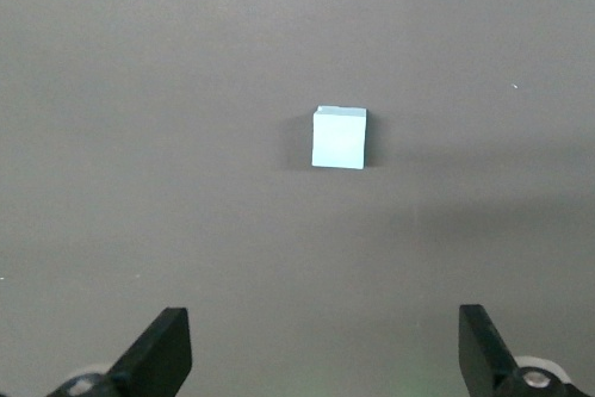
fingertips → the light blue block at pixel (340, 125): 36 centimeters
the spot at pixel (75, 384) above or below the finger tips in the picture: below
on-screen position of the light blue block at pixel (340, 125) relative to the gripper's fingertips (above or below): above
